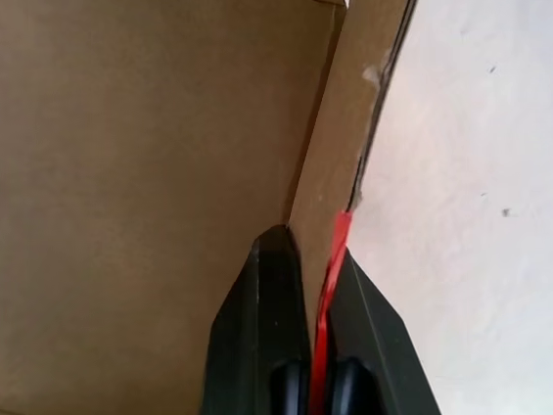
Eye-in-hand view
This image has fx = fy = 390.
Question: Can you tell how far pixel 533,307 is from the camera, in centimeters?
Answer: ~13.1 centimeters.

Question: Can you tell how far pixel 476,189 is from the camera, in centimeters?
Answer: ~13.0 centimeters.

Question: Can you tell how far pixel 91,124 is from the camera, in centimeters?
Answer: ~11.0 centimeters.

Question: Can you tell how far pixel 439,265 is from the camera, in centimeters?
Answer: ~13.5 centimeters.

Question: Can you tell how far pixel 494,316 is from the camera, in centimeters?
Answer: ~13.3 centimeters.

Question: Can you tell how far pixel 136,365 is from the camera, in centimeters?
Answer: ~11.9 centimeters.

